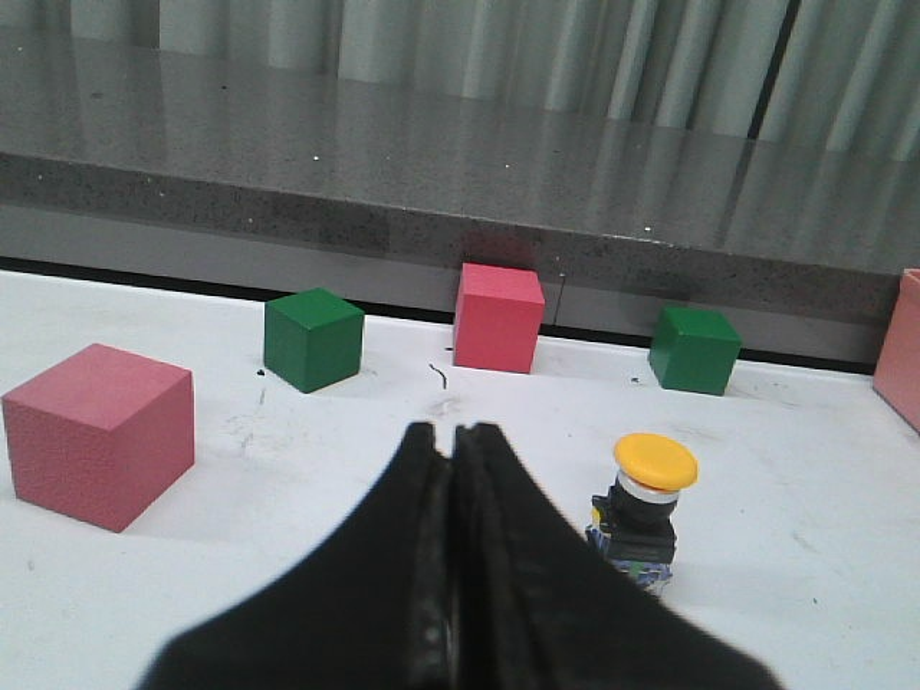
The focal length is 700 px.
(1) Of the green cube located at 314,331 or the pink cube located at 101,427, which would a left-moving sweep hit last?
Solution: the pink cube
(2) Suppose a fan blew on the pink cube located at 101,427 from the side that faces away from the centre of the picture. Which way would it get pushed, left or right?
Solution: right
